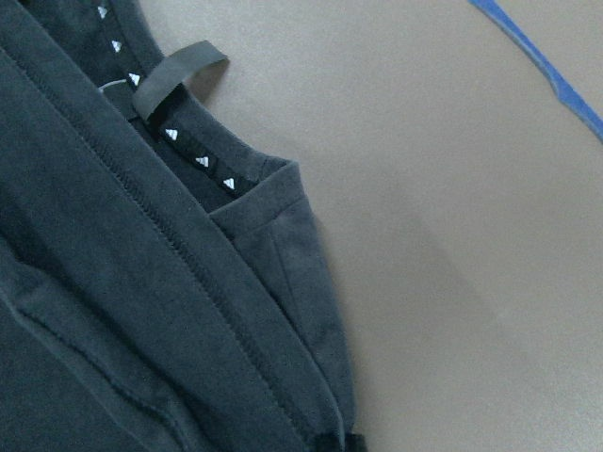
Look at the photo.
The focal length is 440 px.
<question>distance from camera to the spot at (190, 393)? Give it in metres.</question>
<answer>approximately 0.176m</answer>
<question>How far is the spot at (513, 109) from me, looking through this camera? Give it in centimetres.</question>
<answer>approximately 21.3cm</answer>
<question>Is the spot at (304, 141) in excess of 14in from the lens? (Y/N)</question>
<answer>N</answer>
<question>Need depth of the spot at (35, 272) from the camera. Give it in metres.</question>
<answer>approximately 0.182m</answer>
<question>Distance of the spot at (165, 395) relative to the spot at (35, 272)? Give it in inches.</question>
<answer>approximately 2.9in</answer>
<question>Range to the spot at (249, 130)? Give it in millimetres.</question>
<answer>approximately 217mm</answer>
